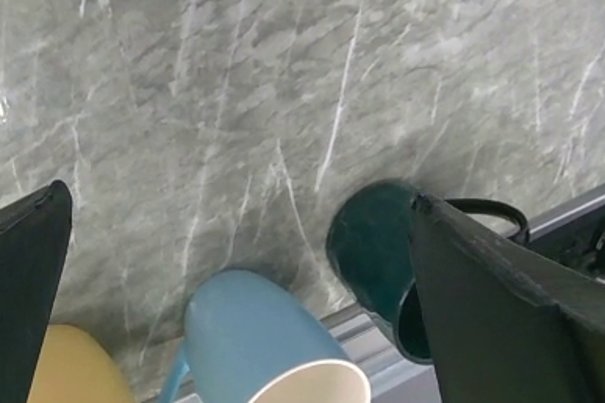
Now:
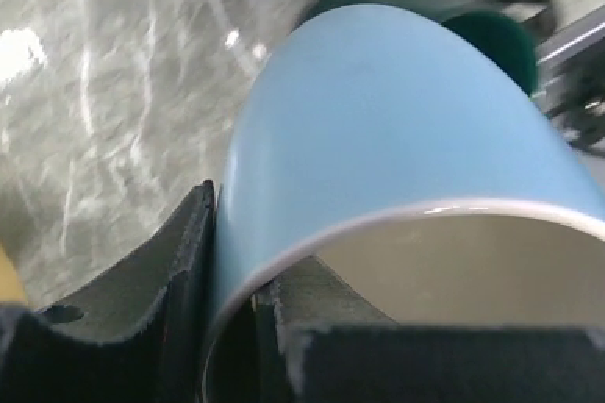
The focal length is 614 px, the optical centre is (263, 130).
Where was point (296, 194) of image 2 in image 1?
moved
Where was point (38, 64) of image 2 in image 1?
[162, 224]
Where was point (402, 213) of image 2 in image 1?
moved
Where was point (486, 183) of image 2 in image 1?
moved
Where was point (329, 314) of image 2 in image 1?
on the gripper
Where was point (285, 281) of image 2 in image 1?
on the gripper
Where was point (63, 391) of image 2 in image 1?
on the gripper
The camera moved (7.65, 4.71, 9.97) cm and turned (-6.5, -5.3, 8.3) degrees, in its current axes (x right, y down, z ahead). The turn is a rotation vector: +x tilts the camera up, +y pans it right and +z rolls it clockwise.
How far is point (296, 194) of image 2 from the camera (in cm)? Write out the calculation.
Match in image 1: it moved, so can't triangulate
Depth ≈ 9.7 cm
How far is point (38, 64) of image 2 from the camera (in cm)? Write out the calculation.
Match in image 1: (162, 224)
Lens distortion: small
With the camera's turn undone = (162, 224) rotated by (6.5, 5.3, -8.3) degrees = (230, 162)
Disparity in x = 230 − 38 = 192 px
Pixels from centre = 230 − 263 = -33 px
Depth = (focal length × move right − pixels from centre × move ahead) / disparity = (614 × 7.65 − (-33) × 9.97) / 192 = (4697.1 − (-329.01)) / 192 = 5026.11 / 192 = 26.2 cm
